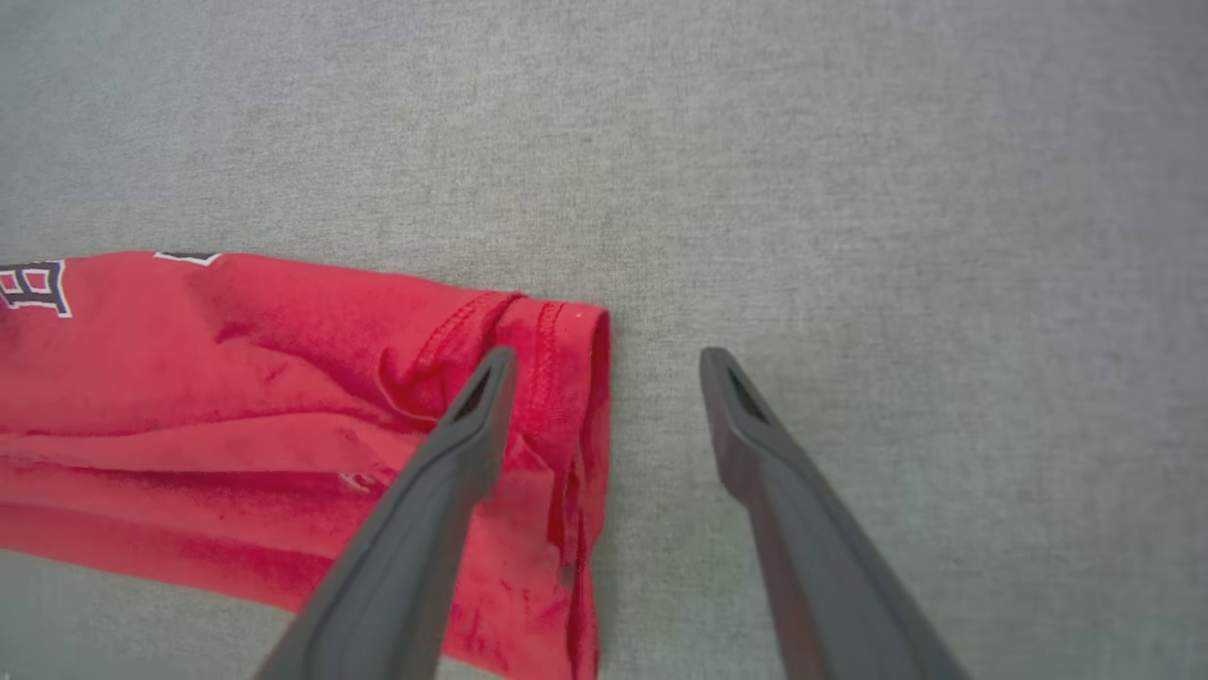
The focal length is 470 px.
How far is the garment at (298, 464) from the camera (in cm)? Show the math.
Actual size ≈ 11.9 cm
Edge pixels: (279, 605), (325, 267)
Size in pixels = √((325 − 279)² + (605 − 267)²) = 341 px
Distance = focal length × actual size ÷ size in pixels = 470 × 11.9 ÷ 341 = 16.4 cm
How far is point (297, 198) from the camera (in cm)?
18.4
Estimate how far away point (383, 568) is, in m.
0.06
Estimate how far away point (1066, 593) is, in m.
0.12
